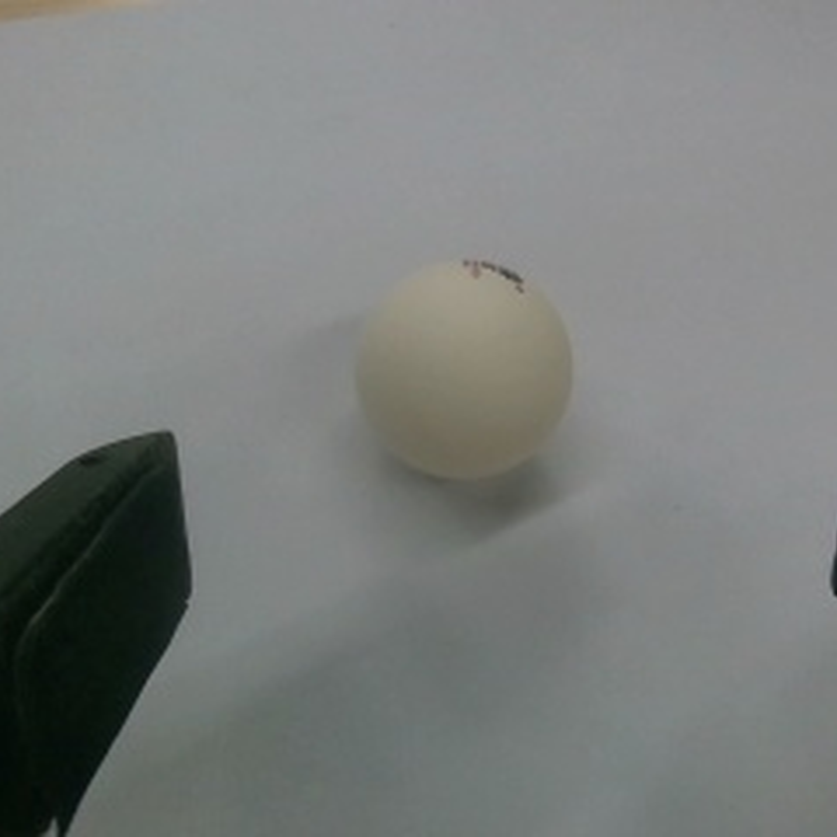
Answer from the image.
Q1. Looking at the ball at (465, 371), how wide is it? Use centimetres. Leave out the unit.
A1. 3.7

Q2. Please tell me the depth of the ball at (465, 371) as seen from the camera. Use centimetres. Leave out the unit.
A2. 12.3

